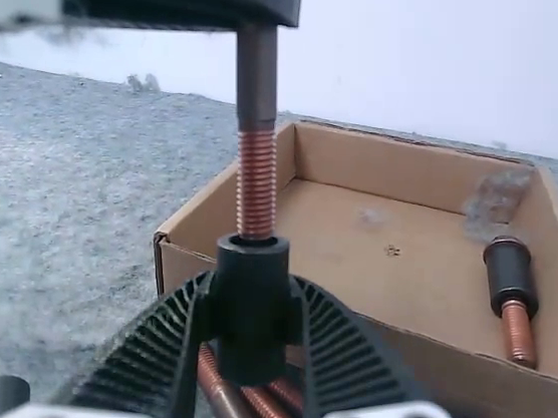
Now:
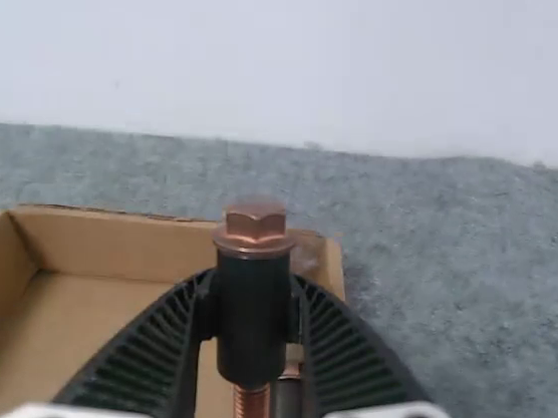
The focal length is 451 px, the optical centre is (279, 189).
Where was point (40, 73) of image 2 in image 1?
[290, 65]
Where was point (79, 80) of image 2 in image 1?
[317, 73]
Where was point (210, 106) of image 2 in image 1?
[415, 102]
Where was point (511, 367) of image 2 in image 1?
out of view
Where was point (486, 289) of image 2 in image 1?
out of view
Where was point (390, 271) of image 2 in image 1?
out of view
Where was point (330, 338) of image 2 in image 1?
on the gripper
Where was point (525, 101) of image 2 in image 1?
out of view
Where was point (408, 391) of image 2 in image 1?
on the gripper
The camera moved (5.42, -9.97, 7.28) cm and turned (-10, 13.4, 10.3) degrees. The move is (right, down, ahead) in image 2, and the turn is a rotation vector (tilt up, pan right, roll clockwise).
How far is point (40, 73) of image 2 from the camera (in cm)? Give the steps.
Match in image 1: (290, 65)
Lens distortion: small
With the camera's turn undone = (290, 65) rotated by (10, -13.4, -10.3) degrees = (148, -20)
Disparity in x = 148 - 40 = 108 px
Pixels from centre = 148 - 279 = -131 px
Depth = (focal length × move right - pixels from centre × move ahead) / disparity = (451 × 5.42 - (-131) × 7.28) / 108 = (2444.42 - (-953.68)) / 108 = 3398.1 / 108 = 31.5 cm
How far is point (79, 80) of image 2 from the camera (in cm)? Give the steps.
Match in image 1: (317, 73)
Lens distortion: small
With the camera's turn undone = (317, 73) rotated by (10, -13.4, -10.3) degrees = (180, -14)
Disparity in x = 180 - 79 = 101 px
Pixels from centre = 180 - 279 = -99 px
Depth = (focal length × move right - pixels from centre × move ahead) / disparity = (451 × 5.42 - (-99) × 7.28) / 101 = (2444.42 - (-720.72)) / 101 = 3165.14 / 101 = 31.3 cm
